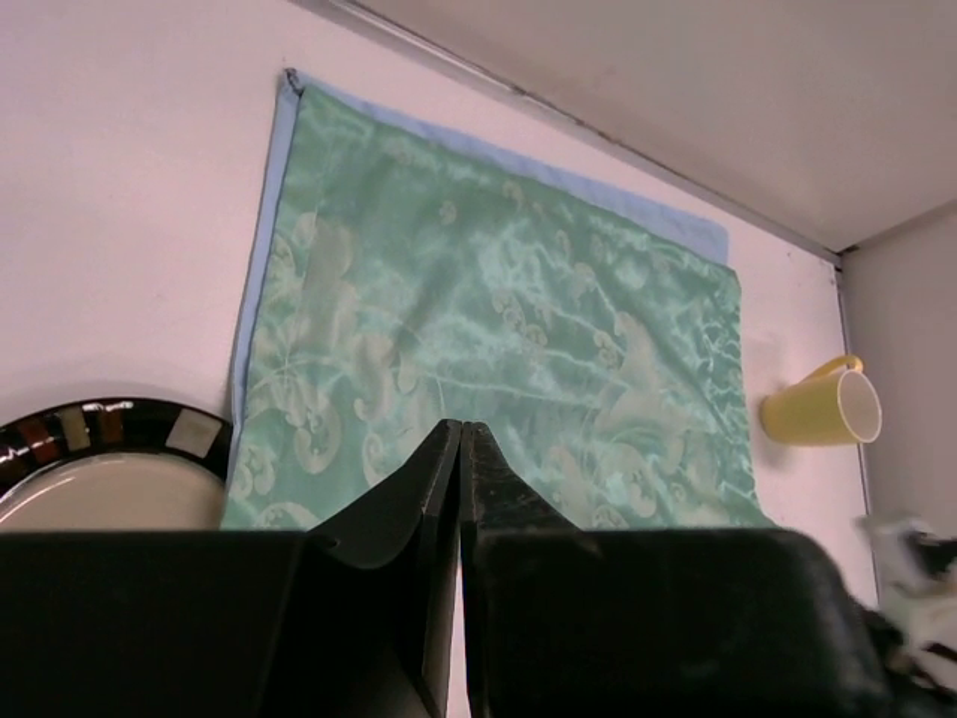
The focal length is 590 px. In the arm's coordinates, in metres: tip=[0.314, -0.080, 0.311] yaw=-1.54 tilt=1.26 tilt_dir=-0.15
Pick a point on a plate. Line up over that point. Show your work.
Plate: at (105, 464)
Going straight down, the gripper lands at: (265, 509)
Gap right in the image ≈ -0.094 m
Gap up in the image ≈ 0.023 m
Image right, in the arm's axes = (cos(yaw), sin(yaw)) = (cos(-1.54), sin(-1.54)) = (0.031, -1.000)
Image up, in the arm's axes = (-sin(yaw), cos(yaw)) = (1.000, 0.031)
Move = gap right × image right + gap up × image up = -0.094 × (0.031, -1.000) + 0.023 × (1.000, 0.031) = (0.020, 0.095) m
New position = tip + move = (0.314, -0.080) + (0.020, 0.095) = (0.334, 0.015) m
Length of the move = √(0.020² + 0.095²) = 0.097 m
Lined up before the move (within 0.02 m)? 0.097 ≥ 0.02, so no
